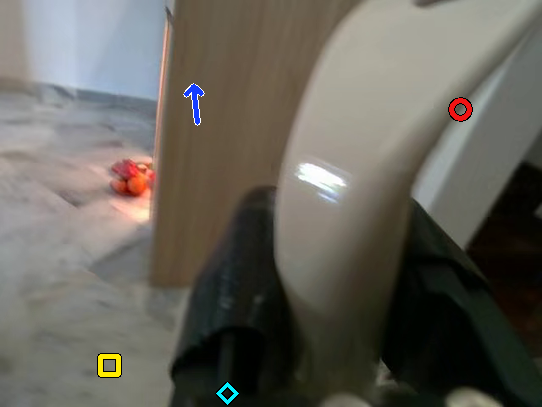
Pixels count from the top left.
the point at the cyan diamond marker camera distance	78 mm.
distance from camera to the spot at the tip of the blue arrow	822 mm.
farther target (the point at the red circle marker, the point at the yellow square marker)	The point at the yellow square marker.
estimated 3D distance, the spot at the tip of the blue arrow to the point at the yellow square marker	714 mm.
